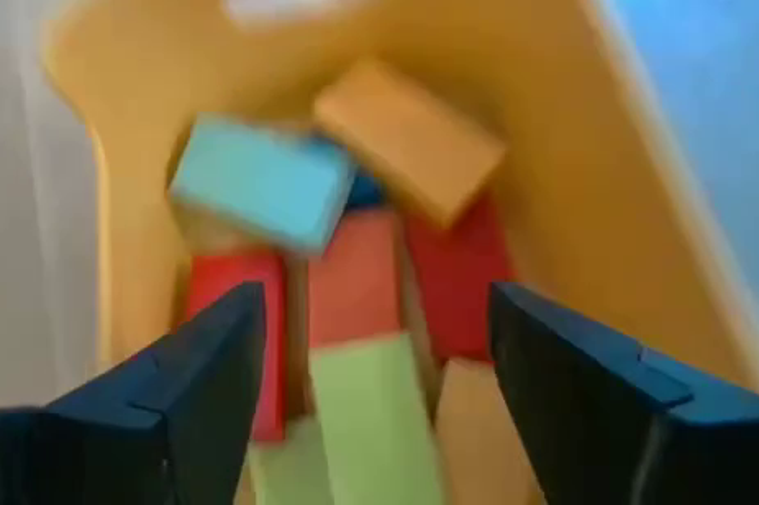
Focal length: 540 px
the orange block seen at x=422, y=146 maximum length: 2.3 in.
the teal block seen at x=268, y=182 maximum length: 2.2 in.
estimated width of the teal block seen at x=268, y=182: 1.2 in.
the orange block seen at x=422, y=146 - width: 1.3 in.
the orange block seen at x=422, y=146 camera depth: 6.5 in.
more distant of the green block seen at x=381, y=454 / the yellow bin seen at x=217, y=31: The yellow bin.
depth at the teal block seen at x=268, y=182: 6.6 in.
